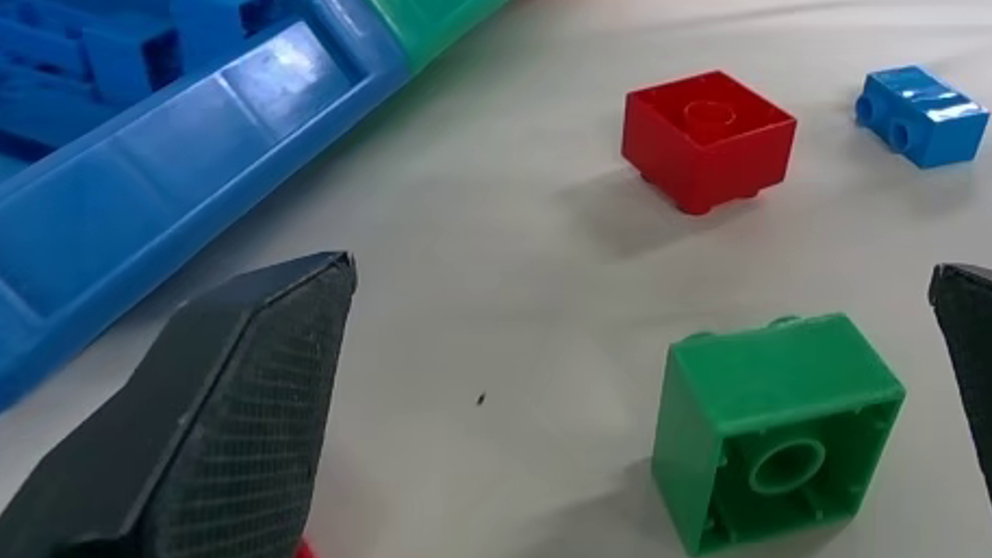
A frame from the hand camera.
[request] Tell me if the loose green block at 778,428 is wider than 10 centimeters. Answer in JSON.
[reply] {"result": false}
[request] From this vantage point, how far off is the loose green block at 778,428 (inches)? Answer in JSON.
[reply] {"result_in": 5.2}
